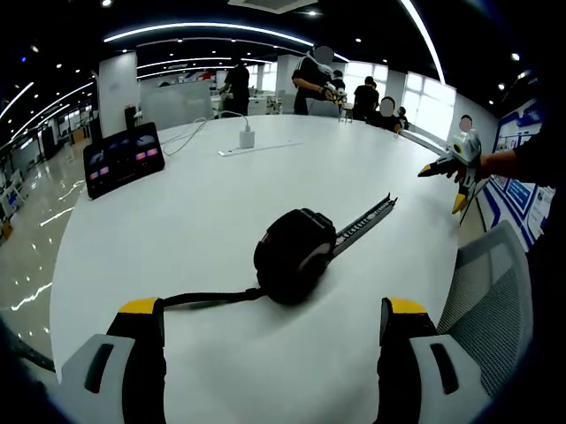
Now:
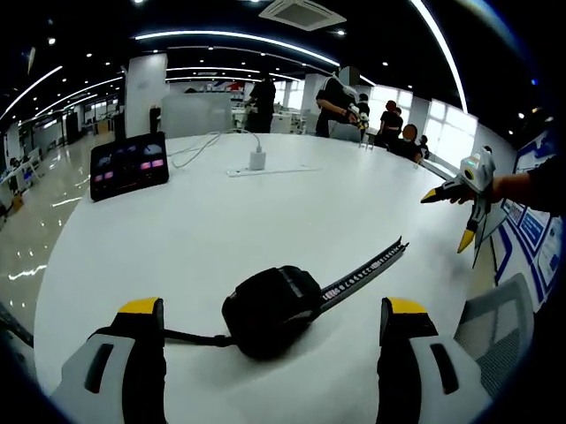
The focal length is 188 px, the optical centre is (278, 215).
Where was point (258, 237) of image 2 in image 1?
[263, 203]
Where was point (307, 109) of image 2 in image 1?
[282, 90]
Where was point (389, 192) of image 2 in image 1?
[373, 159]
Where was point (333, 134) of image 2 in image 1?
[312, 111]
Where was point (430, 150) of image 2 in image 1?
[409, 121]
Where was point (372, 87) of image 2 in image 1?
[346, 63]
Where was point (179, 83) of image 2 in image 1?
[151, 79]
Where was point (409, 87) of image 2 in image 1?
[384, 61]
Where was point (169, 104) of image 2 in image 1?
[147, 100]
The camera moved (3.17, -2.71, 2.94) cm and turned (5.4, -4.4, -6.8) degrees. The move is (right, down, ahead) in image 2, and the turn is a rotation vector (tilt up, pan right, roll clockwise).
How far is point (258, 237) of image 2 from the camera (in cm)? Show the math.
In image 1: (263, 203)
Lens distortion: small
Corrected for the turn = (263, 203) rotated by (-5.4, 4.4, 6.8) degrees = (278, 220)
Parallax in x = 278 - 258 = 20 px
Pixels from centre = 278 - 278 = 0 px
Depth = (focal length * move right - pixels from centre * move ahead) / parallax = (188 * 3.17 - 0 * 2.94) / 20 = (595.96 - 0) / 20 = 595.96 / 20 = 29.8 cm
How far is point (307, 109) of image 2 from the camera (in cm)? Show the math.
In image 1: (282, 90)
Lens distortion: too large to triangulate
Estimated depth ~ 544.1 cm
